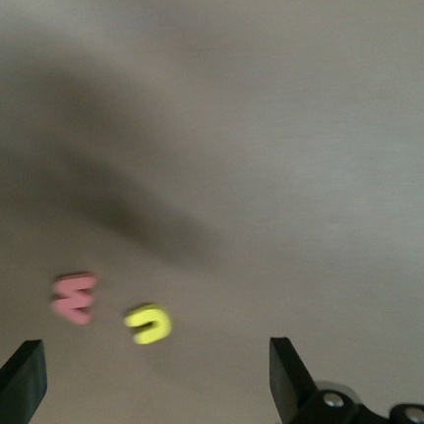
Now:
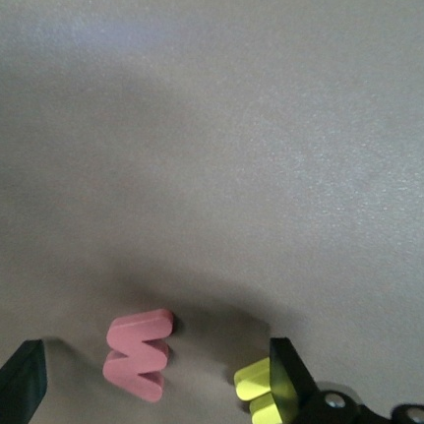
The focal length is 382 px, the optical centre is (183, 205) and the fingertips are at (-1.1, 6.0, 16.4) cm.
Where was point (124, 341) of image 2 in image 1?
[65, 289]
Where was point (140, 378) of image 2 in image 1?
[74, 310]
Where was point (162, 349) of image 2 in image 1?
[88, 295]
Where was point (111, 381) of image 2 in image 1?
[56, 312]
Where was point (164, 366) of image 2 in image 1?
[90, 304]
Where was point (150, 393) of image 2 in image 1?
[80, 319]
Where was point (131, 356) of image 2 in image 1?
[69, 298]
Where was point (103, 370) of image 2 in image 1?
[53, 305]
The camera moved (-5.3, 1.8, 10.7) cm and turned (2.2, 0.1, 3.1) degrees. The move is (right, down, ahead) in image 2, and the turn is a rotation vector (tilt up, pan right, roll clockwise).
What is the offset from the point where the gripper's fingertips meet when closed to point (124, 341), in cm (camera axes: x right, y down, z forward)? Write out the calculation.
Same point in image 1: (65, 289)
Lens distortion: small
Without the rotation = (65, 289) rotated by (-2.2, -0.1, -3.1) degrees = (68, 311)
Shift in x = 68 − 124 = -56 px
Pixels from centre = 68 − 183 = -115 px
Depth = (focal length × move right − pixels from centre × move ahead) ÷ shift = (382 × (-5.3) − (-115) × 10.7) ÷ (-56) = (-2024.6 − (-1230.5)) ÷ (-56) = -794.1 ÷ (-56) = 14.2 cm
Right of the camera = (x − centre x) × depth ÷ focal length = (124 − 183) × 14.2 ÷ 382 = -2.2 cm
Down from the camera = (y − centre y) × depth ÷ focal length = (341 − 205) × 14.2 ÷ 382 = 5.1 cm
Offset = (right, down, depth) − fingertips = (-2.2, 5.1, 14.2) − (-1.1, 6.0, 16.4) = (-1.1, -0.9, -2.2) cm
If I closed now, would that point be between the fingertips? maybe
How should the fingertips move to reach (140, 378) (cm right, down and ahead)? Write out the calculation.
Same point in image 1: (74, 310)
Lens distortion: small
Without the rotation = (74, 310) rotated by (-2.2, -0.1, -3.1) degrees = (78, 332)
Shift in x = 78 − 140 = -62 px
Pixels from centre = 78 − 183 = -105 px
Depth = (focal length × move right − pixels from centre × move ahead) ÷ shift = (382 × (-5.3) − (-105) × 10.7) ÷ (-62) = (-2024.6 − (-1123.5)) ÷ (-62) = -901.1 ÷ (-62) = 14.5 cm
Right of the camera = (x − centre x) × depth ÷ focal length = (140 − 183) × 14.5 ÷ 382 = -1.6 cm
Down from the camera = (y − centre y) × depth ÷ focal length = (378 − 205) × 14.5 ÷ 382 = 6.6 cm
Offset = (right, down, depth) − fingertips = (-1.6, 6.6, 14.5) − (-1.1, 6.0, 16.4) = (-0.5, 0.6, -1.9) cm
If I closed now, would that point be between the fingertips? yes
